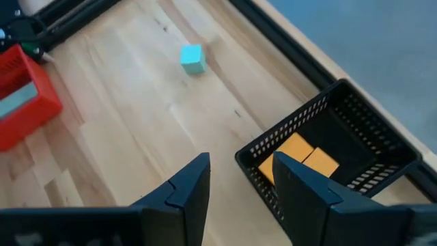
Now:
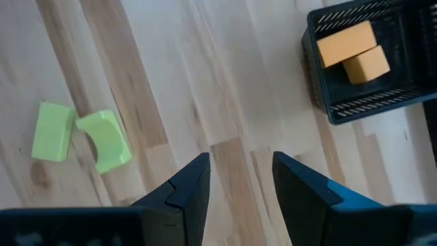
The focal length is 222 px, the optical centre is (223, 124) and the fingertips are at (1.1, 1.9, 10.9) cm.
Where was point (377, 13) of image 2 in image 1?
[304, 119]
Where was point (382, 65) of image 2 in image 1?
[331, 164]
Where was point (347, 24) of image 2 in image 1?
[281, 139]
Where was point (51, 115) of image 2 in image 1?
out of view
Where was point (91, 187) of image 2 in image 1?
out of view
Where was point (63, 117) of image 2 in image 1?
out of view
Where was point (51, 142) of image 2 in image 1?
out of view
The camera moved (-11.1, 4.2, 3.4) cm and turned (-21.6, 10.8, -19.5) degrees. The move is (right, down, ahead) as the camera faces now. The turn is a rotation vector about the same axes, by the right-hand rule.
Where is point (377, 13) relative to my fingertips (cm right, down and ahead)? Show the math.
Match in image 1: (304, 119)
Lens distortion: small
With the camera's turn undone = (304, 119) rotated by (21.6, -10.8, 19.5) degrees = (274, 56)
Shift in x = 274 - 377 = -103 px
Pixels from centre = 274 - 223 = 51 px
Depth = (focal length · move right - pixels from centre · move ahead) / shift = (222 · (-11.1) - 51 · 3.4) / (-103) = (-2464.2 - 173.4) / (-103) = -2637.6 / (-103) = 25.6 cm
Right of the camera ≈ 18.1 cm
Down from the camera ≈ -13.0 cm
From the fingertips = (right, down, depth) - fingertips = (18.1, -13.0, 25.6) - (1.1, 1.9, 10.9) = (17.0, -14.9, 14.7) cm
Between the fingers? no
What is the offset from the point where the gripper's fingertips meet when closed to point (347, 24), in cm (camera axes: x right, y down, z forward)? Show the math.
Match in image 1: (281, 139)
Lens distortion: small
With the camera's turn undone = (281, 139) rotated by (21.6, -10.8, 19.5) degrees = (245, 67)
Shift in x = 245 - 347 = -102 px
Pixels from centre = 245 - 223 = 22 px
Depth = (focal length · move right - pixels from centre · move ahead) / shift = (222 · (-11.1) - 22 · 3.4) / (-102) = (-2464.2 - 74.8) / (-102) = -2539 / (-102) = 24.9 cm
Right of the camera ≈ 14.2 cm
Down from the camera ≈ -11.3 cm
From the fingertips = (right, down, depth) - fingertips = (14.2, -11.3, 24.9) - (1.1, 1.9, 10.9) = (13.1, -13.2, 14.0) cm
Between the fingers? no
